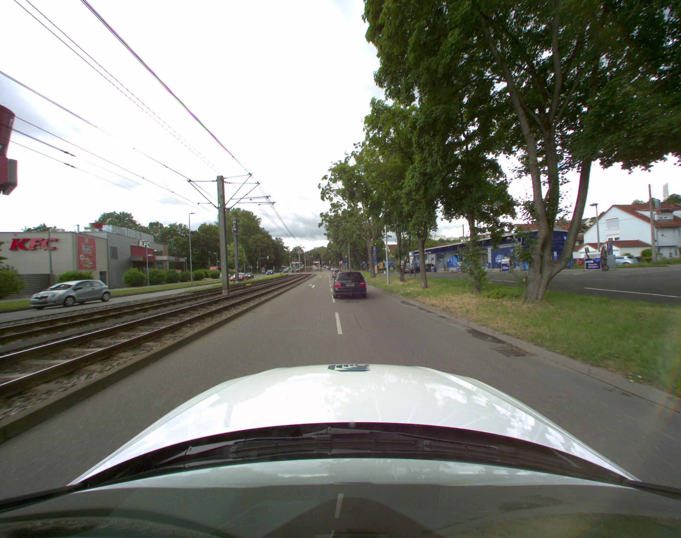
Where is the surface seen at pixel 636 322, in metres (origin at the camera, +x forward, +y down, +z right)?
(4.42, 0.95, 5.05)

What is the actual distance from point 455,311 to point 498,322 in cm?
175

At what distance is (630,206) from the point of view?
43.5m

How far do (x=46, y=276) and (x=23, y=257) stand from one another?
11.3ft

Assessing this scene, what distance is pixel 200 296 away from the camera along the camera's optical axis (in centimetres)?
1499

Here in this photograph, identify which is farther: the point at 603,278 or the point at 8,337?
the point at 603,278

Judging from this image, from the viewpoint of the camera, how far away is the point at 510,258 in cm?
737

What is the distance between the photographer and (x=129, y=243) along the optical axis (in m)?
40.4

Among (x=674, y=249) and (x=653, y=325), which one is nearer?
(x=653, y=325)

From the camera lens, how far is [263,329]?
6.62 metres

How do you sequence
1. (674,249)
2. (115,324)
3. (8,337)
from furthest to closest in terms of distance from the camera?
(674,249) → (115,324) → (8,337)

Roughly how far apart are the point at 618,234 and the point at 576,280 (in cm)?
4742

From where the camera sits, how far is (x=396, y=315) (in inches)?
324

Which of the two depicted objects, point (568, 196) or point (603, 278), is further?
point (603, 278)

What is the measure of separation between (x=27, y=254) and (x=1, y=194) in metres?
10.9

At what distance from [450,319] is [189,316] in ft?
27.9

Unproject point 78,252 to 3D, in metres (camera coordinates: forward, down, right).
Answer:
(30.31, -1.79, -31.68)

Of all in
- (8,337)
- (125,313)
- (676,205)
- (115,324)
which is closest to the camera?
(8,337)

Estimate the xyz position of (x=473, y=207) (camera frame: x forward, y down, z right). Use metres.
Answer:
(9.68, -2.26, 4.87)

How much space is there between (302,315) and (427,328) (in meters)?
4.08

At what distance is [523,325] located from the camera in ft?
17.5

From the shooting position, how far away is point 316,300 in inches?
503

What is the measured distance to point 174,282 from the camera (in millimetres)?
41322
